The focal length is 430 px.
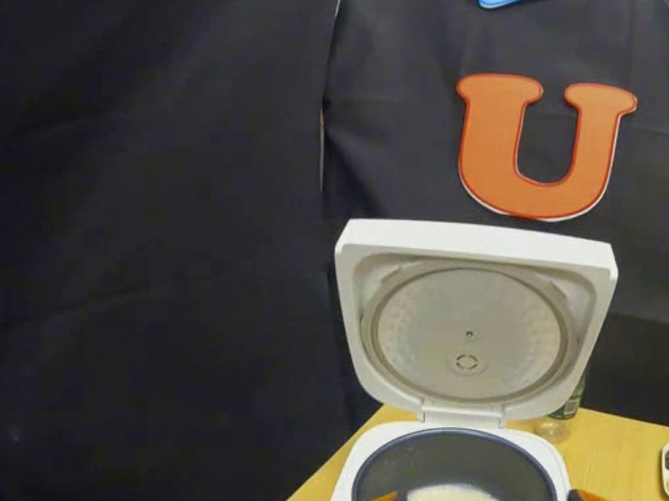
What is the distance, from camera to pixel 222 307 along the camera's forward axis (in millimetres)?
715

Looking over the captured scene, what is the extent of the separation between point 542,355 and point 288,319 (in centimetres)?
54.0

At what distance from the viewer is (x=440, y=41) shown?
2.200 feet

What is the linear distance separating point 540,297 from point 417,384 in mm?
170

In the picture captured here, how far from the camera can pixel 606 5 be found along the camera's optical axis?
493mm

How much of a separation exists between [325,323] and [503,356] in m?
0.525

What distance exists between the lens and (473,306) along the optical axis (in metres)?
0.333

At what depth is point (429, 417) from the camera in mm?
406

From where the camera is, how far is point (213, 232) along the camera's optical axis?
687 millimetres

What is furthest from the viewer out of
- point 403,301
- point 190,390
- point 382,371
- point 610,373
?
point 190,390

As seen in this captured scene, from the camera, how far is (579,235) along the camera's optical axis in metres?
0.589

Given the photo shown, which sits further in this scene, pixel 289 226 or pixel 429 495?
pixel 289 226

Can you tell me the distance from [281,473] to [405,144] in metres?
0.794

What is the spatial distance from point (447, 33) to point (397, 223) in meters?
0.544

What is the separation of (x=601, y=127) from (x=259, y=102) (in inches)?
22.05

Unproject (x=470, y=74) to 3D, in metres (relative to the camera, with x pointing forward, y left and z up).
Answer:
(0.652, -0.200, 0.354)

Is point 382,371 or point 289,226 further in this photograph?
point 289,226

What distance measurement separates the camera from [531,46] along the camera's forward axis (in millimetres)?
584

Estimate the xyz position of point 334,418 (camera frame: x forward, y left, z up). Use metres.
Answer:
(0.881, 0.021, -0.416)

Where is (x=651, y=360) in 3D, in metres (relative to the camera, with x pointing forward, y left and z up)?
(0.535, -0.522, -0.204)

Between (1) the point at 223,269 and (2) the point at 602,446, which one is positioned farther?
(1) the point at 223,269

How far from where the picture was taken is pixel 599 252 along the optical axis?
10.81 inches

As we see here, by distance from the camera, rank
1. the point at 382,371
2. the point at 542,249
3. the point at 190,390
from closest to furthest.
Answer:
the point at 542,249, the point at 382,371, the point at 190,390
